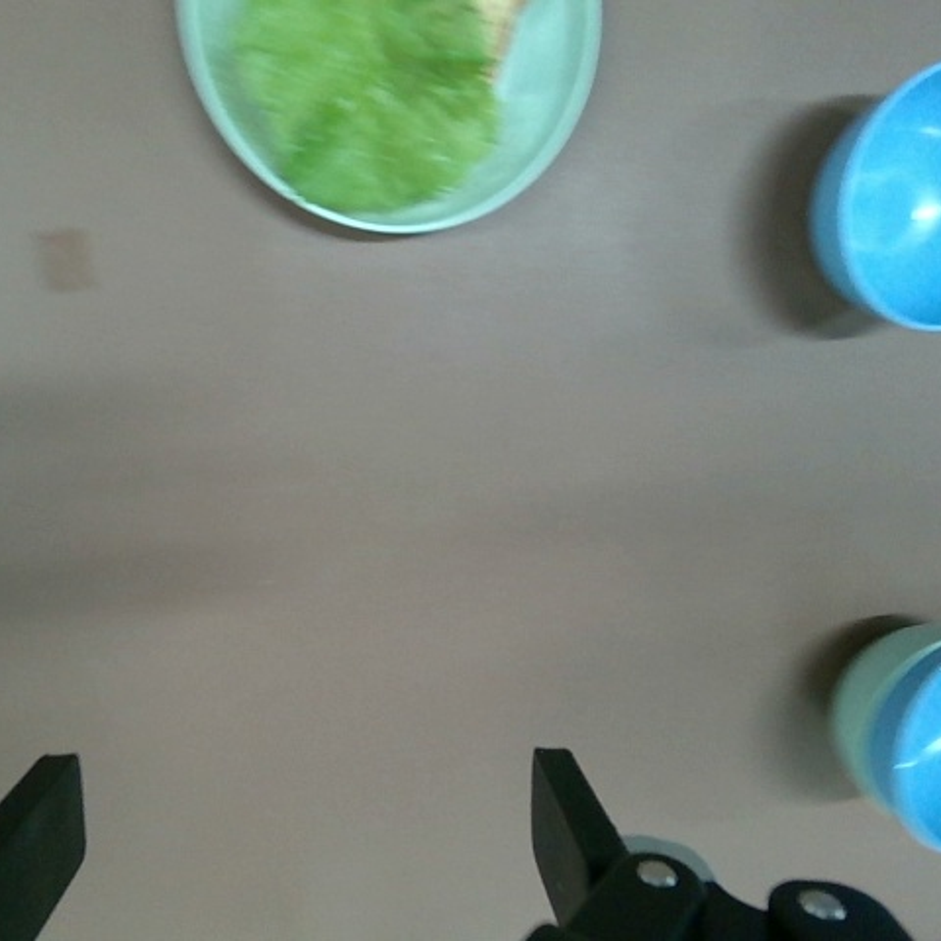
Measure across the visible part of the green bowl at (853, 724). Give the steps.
Real span: about 10.5 cm
Opposite edges: (846, 767), (928, 624)
Span in pixels = sqrt((928 - 846)^2 + (767 - 624)^2) = 165 px
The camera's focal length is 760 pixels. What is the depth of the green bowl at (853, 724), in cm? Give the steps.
Distance from the camera = focal length * real span / span in pixels = 760 * 10.5 / 165 = 48.4 cm
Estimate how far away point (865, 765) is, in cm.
46.7
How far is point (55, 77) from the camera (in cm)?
36.5
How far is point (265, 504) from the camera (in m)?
0.428
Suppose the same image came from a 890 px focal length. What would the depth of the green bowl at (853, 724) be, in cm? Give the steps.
Distance from the camera = focal length * real span / span in pixels = 890 * 10.5 / 165 = 56.6 cm
